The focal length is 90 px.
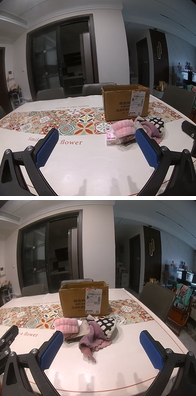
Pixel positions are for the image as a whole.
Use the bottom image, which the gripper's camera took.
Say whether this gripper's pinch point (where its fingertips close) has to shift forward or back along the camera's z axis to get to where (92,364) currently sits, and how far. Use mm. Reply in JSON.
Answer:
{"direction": "forward", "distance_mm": 92}

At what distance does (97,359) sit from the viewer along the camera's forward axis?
236 mm

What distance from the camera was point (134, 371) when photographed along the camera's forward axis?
0.596 ft

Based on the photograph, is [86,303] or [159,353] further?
[86,303]

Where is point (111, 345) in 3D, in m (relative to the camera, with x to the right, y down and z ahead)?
(0.046, 0.162, 0.284)

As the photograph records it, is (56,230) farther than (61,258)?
No

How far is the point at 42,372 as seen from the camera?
39mm

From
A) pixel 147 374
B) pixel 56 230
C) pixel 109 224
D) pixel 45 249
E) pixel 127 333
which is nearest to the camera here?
pixel 147 374

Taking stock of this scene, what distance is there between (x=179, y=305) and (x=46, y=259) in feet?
8.343

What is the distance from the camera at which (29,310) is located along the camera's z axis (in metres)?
0.553

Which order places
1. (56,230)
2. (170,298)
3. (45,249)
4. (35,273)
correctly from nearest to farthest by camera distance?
(170,298)
(45,249)
(35,273)
(56,230)

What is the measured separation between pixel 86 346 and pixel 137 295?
2.951 metres

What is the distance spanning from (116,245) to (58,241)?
2608 millimetres

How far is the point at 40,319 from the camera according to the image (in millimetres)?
442

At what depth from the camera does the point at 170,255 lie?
221.8 cm

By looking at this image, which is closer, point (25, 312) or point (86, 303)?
point (86, 303)

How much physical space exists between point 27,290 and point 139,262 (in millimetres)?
3067

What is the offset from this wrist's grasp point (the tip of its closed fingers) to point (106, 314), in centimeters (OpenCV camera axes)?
(3.7, 3.7, 34.0)

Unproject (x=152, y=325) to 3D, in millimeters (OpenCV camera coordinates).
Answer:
(253, 124, 363)

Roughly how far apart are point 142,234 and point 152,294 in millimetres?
2637

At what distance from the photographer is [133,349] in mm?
258

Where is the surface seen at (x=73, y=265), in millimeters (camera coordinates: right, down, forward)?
(-499, -654, 1760)

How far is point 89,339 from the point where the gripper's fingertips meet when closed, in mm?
175

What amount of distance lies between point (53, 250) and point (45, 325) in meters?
3.892

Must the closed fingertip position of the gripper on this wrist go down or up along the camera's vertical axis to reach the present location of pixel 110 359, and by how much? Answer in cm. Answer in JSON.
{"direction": "down", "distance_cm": 13.8}

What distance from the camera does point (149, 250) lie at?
2.184m

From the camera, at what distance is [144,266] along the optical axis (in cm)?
239.1
